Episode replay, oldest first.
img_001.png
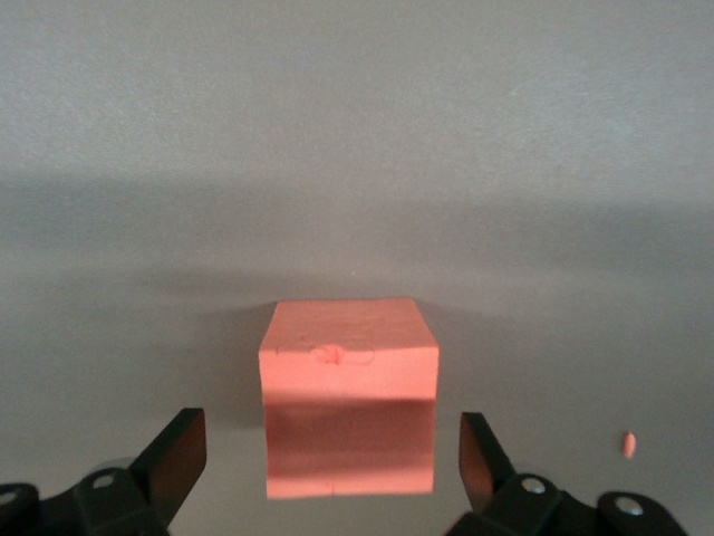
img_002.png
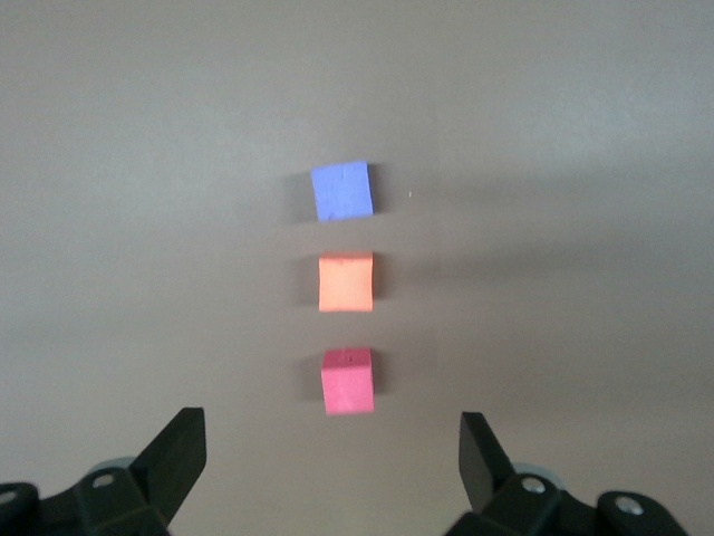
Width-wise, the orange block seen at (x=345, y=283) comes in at 6.2 cm.
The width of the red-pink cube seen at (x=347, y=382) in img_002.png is 6.2 cm.
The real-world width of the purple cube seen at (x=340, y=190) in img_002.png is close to 6.1 cm.
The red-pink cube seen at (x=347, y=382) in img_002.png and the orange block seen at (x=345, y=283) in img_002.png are 12.3 cm apart.
